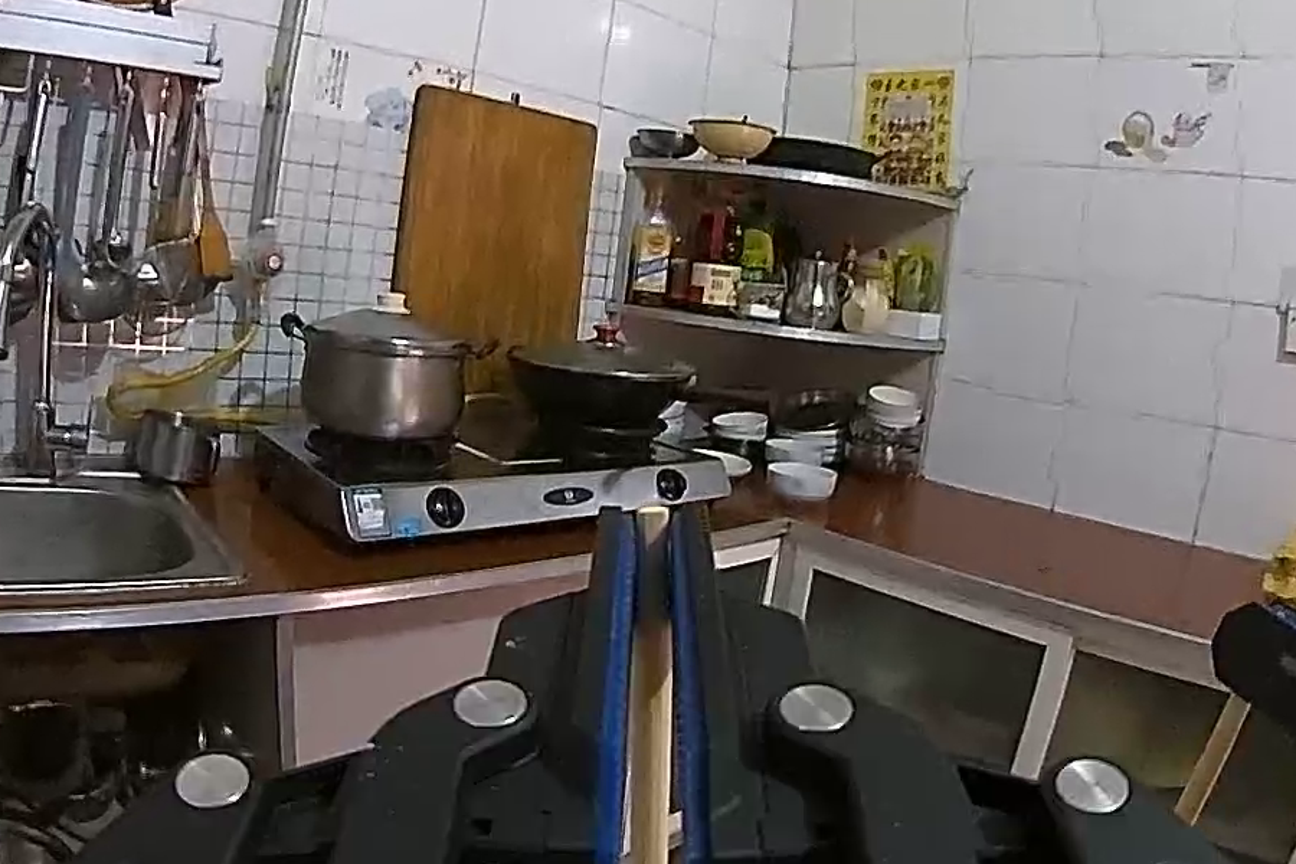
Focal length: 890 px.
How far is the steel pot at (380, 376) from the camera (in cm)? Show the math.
Real size ≈ 27.8 cm
Edge pixels: (300, 387), (488, 351)
Size in pixels = √((488 − 300)² + (387 − 351)²) = 191 px
Depth = focal length × real size / size in pixels = 890 × 27.8 / 191 = 129.5 cm
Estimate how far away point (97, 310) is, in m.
1.133
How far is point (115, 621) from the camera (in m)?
0.757
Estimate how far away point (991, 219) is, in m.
1.888
